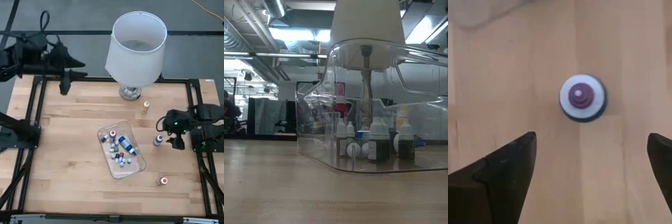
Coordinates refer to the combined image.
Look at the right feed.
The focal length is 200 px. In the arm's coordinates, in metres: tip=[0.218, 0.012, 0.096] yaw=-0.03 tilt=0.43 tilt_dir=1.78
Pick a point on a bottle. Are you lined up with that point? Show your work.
Bottle: at (583, 98)
Where the gripper would land: (595, 134)
Error right in the image ≈ -0.007 m
Error up in the image ≈ 0.026 m
Image right, in the arm's axes = (cos(yaw), sin(yaw)) = (cos(-0.03), sin(-0.03)) = (1.000, -0.030)
Image up, in the arm's axes = (-sin(yaw), cos(yaw)) = (0.030, 1.000)
Move = error right * image right + error up * image up = -0.007 * (1.000, -0.030) + 0.026 * (0.030, 1.000) = (-0.006, 0.026) m
New position = tip + move = (0.218, 0.012) + (-0.006, 0.026) = (0.212, 0.038) m
Length of the move = sqrt((-0.006)^2 + 0.026^2) = 0.027 m
Lined up (within 0.02 m)? 0.027 >= 0.02, so no
